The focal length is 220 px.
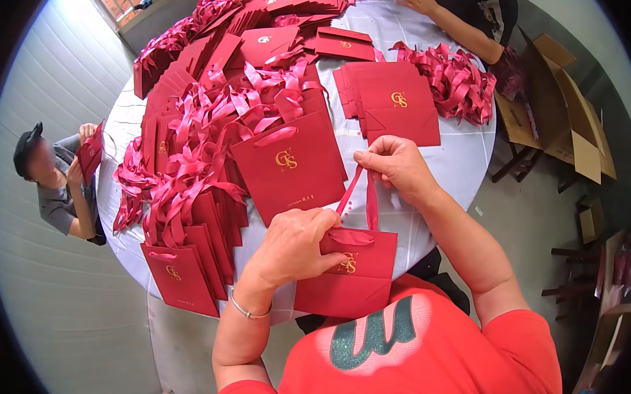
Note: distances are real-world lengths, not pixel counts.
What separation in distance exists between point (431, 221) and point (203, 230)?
31.9 cm

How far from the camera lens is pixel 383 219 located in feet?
1.062

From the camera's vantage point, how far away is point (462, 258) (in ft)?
0.807

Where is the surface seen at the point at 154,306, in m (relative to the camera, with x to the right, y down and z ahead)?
(-1.226, 0.826, 1.162)

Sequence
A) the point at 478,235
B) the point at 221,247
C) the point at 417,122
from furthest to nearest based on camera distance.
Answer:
the point at 417,122, the point at 221,247, the point at 478,235

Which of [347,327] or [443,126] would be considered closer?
[347,327]

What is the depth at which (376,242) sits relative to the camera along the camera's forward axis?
0.999ft

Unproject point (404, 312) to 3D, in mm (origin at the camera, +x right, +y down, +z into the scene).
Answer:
(109, 144, 227)

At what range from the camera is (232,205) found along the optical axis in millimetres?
328

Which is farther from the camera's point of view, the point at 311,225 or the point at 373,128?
the point at 373,128

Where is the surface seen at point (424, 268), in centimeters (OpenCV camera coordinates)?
(26.5, 17.5, 46.4)

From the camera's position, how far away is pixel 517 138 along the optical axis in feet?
2.116

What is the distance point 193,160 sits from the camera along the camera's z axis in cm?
29.9

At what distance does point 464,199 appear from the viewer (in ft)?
1.008

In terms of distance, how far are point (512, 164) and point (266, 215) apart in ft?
4.678

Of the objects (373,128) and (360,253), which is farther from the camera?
(373,128)

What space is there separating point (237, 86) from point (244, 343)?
0.420 m

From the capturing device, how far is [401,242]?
30.7 centimetres

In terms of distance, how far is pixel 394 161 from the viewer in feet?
0.870

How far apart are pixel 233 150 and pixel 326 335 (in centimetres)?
29.1

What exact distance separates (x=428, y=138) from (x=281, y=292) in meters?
0.355

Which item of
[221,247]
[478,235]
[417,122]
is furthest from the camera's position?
[417,122]

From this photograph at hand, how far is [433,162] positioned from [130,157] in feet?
2.273
